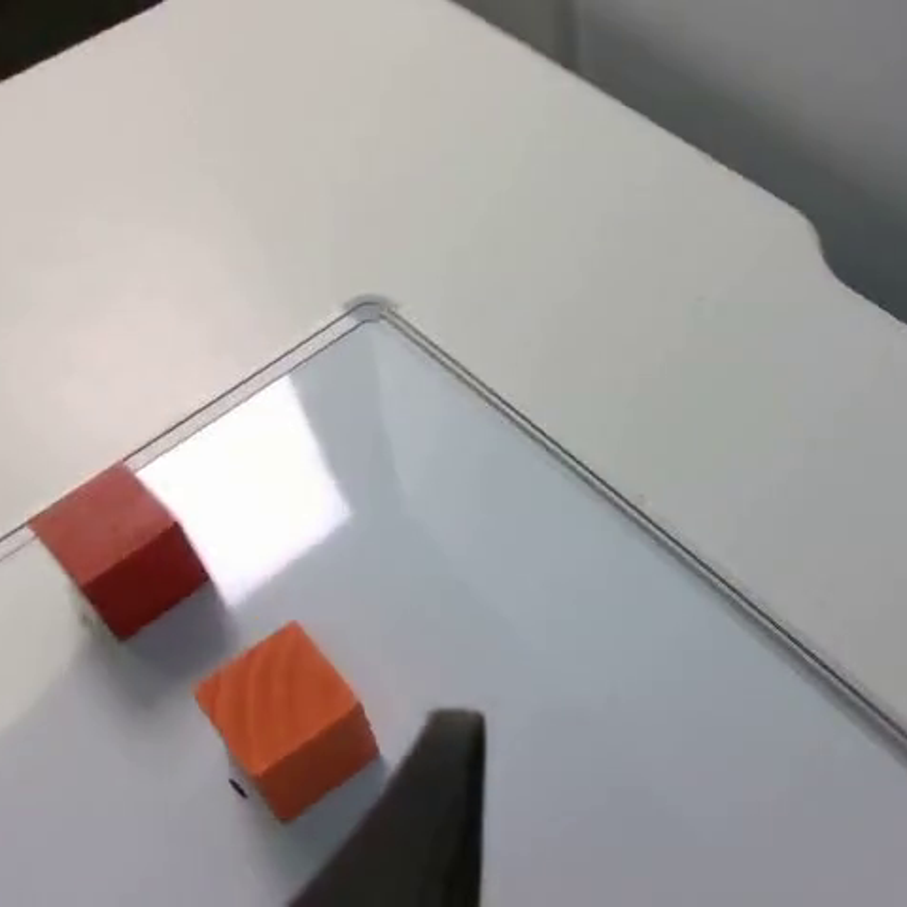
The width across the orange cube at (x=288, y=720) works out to 5.1 centimeters.
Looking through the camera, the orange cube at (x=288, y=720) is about 44.4 centimeters away.
